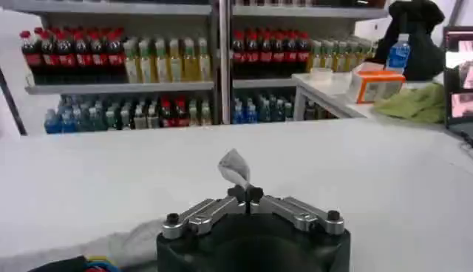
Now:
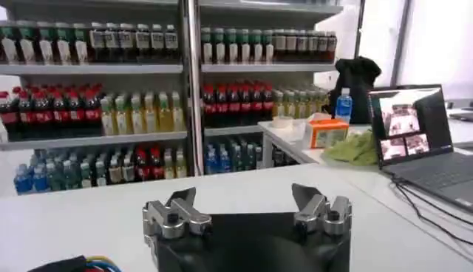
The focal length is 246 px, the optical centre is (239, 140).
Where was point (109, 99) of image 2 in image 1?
[132, 43]
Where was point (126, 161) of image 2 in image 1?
[150, 111]
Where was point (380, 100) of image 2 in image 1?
[460, 43]
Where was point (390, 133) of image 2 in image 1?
[466, 85]
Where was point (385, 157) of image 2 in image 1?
[454, 115]
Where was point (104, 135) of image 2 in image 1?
[128, 83]
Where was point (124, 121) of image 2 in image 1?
[148, 68]
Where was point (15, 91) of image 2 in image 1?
[37, 31]
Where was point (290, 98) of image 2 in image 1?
[328, 49]
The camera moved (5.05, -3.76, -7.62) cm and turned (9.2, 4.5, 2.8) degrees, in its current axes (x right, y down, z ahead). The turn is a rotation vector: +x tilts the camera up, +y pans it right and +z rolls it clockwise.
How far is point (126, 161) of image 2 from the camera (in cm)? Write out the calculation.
Same point in image 1: (150, 111)
Lens distortion: small
With the camera's turn undone = (150, 111) rotated by (-9.2, -4.5, -2.8) degrees = (128, 155)
Parallax in y = 155 - 161 = -6 px, too small to triangulate
Depth ≈ 134.9 cm
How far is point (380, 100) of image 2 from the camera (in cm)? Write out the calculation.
Same point in image 1: (460, 43)
Lens distortion: small
With the camera's turn undone = (460, 43) rotated by (-9.2, -4.5, -2.8) degrees = (414, 82)
Parallax in x = 414 - 380 = 34 px
Pixels from centre = 414 - 239 = 175 px
Depth = (focal length · move right - pixels from centre · move ahead) / parallax = (246 · 5.05 - 175 · (-7.62)) / 34 = (1242.3 - (-1333.5)) / 34 = 2575.8 / 34 = 75.8 cm
